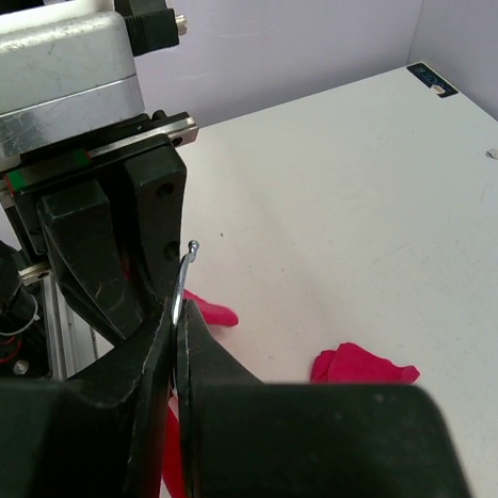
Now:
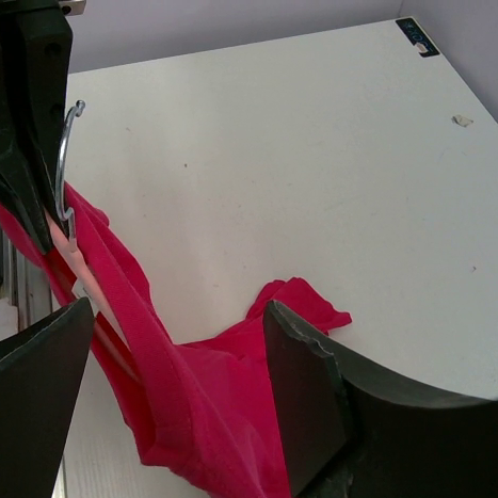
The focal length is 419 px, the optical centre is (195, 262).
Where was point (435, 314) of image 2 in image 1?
out of view
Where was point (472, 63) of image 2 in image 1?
[495, 97]
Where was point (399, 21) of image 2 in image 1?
[410, 68]
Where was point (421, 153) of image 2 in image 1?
[461, 192]
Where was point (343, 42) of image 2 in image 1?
[359, 94]
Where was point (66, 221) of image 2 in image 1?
moved
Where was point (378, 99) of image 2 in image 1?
[404, 144]
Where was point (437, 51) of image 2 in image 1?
[455, 90]
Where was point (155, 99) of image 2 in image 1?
hidden
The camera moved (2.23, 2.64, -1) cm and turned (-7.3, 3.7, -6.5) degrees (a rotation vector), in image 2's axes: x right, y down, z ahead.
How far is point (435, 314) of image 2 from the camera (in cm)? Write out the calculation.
Match in image 1: out of view, so can't triangulate
Depth by eye ≈ 50.2 cm
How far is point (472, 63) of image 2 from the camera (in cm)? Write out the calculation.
Match in image 1: (495, 97)
Lens distortion: too large to triangulate
Depth by eye ≈ 67.9 cm
